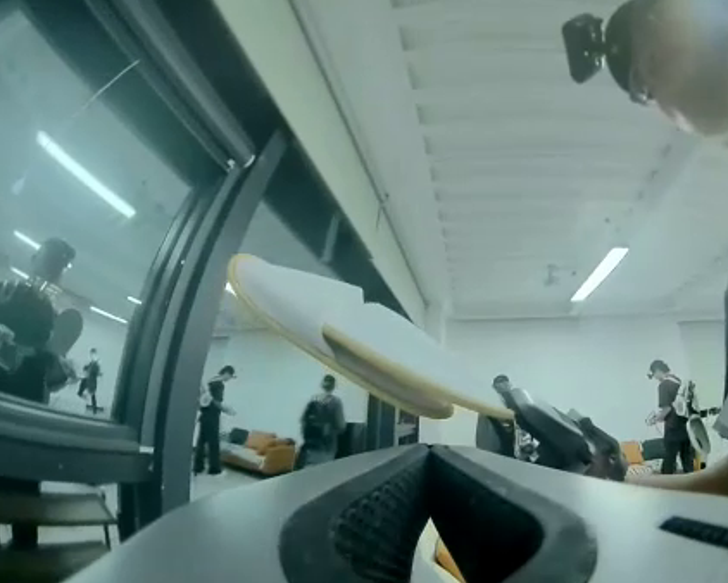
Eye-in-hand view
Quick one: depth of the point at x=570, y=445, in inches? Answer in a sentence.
The point at x=570, y=445 has a depth from the camera of 5.4 in.
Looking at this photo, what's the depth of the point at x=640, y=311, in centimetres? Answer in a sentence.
Seen from the camera, the point at x=640, y=311 lies at a depth of 277.1 cm.
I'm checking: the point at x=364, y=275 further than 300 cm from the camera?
nope
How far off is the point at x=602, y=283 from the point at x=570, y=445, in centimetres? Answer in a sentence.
The direct distance between the point at x=570, y=445 and the point at x=602, y=283 works out to 376.1 cm.
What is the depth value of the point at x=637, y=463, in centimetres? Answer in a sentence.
Relative to the camera, the point at x=637, y=463 sits at a depth of 174.4 cm.
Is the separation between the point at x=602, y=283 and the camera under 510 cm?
yep
